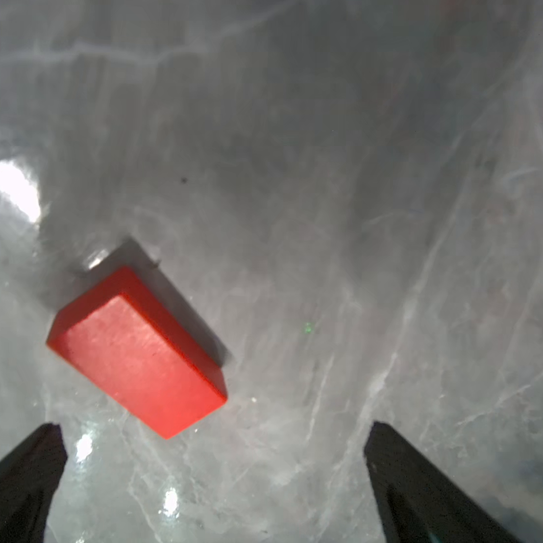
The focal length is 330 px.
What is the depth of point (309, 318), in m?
0.131
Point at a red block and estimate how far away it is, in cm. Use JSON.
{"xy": [116, 334], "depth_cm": 10.1}
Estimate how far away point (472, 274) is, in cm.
13.6
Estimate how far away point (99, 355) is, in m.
0.103
